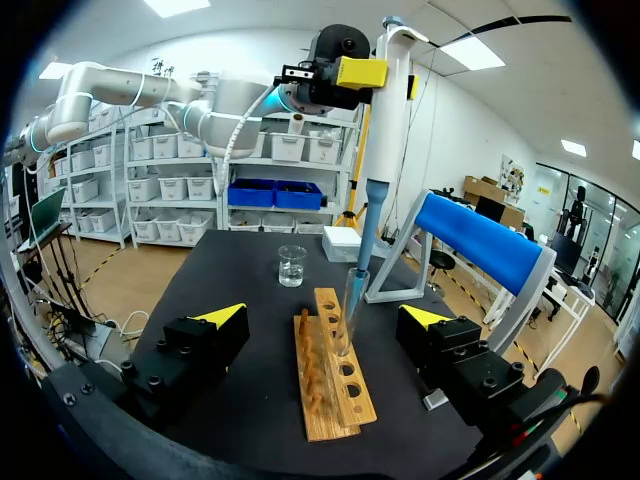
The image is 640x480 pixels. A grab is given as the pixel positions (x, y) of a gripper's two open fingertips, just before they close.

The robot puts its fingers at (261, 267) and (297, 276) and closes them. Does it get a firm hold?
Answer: No

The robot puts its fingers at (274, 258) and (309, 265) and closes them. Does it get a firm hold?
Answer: Yes

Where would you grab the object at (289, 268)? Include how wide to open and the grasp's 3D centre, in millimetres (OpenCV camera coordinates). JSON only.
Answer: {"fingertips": [[274, 261], [309, 263]], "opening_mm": 84, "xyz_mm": [-77, 67, 490]}

